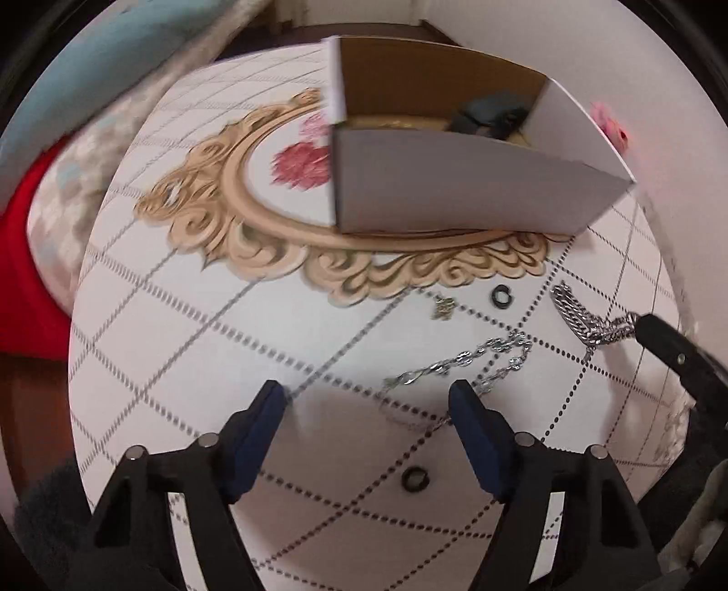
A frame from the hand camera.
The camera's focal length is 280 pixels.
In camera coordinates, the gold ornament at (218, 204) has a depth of 15.0 centimeters.
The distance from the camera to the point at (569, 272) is 15.2 centimeters.
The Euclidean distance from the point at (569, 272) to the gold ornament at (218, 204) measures 23.4 centimeters.
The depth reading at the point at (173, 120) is 18.0 centimeters.
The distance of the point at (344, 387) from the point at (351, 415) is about 1.4 centimeters.
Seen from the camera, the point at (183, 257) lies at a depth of 13.8 centimeters.
